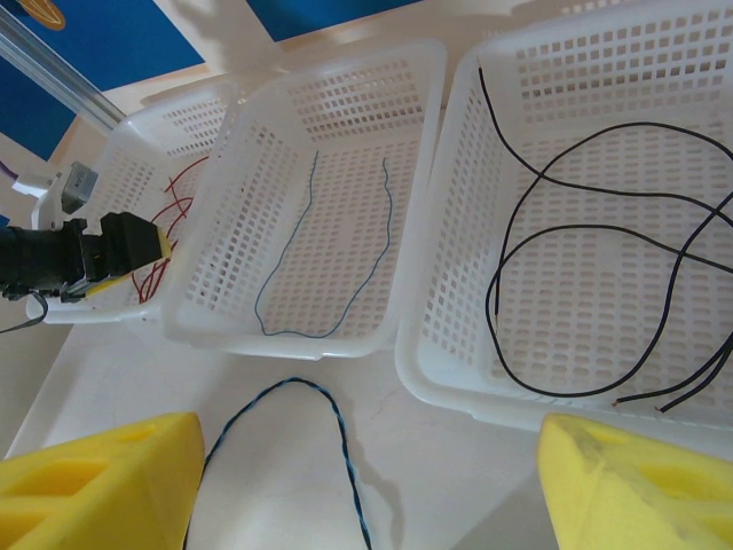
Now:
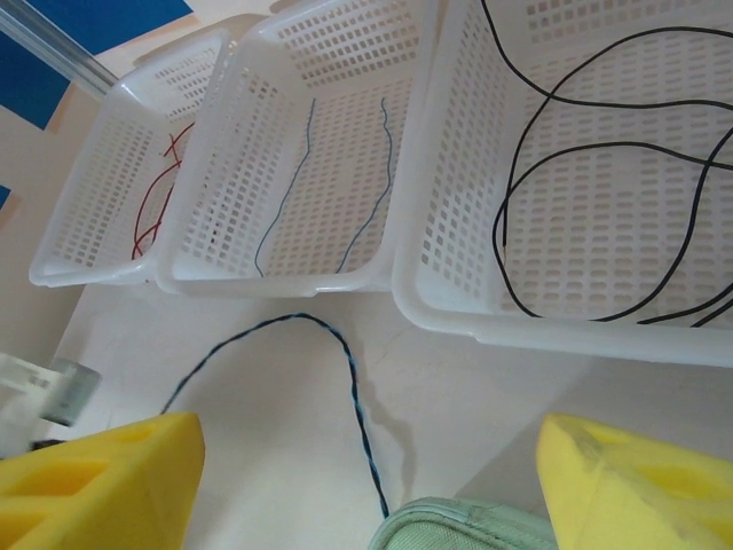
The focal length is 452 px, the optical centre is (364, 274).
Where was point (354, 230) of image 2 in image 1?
[353, 286]
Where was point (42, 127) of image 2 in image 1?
[46, 159]
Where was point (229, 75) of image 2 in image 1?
[239, 128]
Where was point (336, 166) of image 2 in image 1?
[337, 220]
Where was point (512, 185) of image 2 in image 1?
[505, 256]
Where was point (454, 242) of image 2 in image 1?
[451, 313]
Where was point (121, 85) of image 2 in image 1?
[128, 122]
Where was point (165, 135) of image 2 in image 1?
[166, 172]
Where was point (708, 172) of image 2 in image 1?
[681, 261]
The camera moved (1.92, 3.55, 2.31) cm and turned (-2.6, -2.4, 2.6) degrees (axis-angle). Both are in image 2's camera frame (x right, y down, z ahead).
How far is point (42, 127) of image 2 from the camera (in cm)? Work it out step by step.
Same point in image 1: (46, 159)
Lens distortion: small
Corrected for the turn = (46, 159) rotated by (2.6, 2.4, -2.6) degrees = (65, 154)
Parallax in y = 154 - 127 = 27 px
Pixels from centre = 154 - 274 = -120 px
Depth = (focal length · move down - pixels from centre · move ahead) / parallax = (452 · 3.55 - (-120) · 2.31) / 27 = (1604.6 - (-277.2)) / 27 = 1881.8 / 27 = 69.7 cm
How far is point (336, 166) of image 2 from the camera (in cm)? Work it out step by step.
Same point in image 1: (337, 220)
Lens distortion: small
Corrected for the turn = (337, 220) rotated by (2.6, 2.4, -2.6) degrees = (353, 200)
Parallax in y = 200 - 166 = 34 px
Pixels from centre = 200 - 274 = -74 px
Depth = (focal length · move down - pixels from centre · move ahead) / parallax = (452 · 3.55 - (-74) · 2.31) / 34 = (1604.6 - (-170.94)) / 34 = 1775.54 / 34 = 52.2 cm
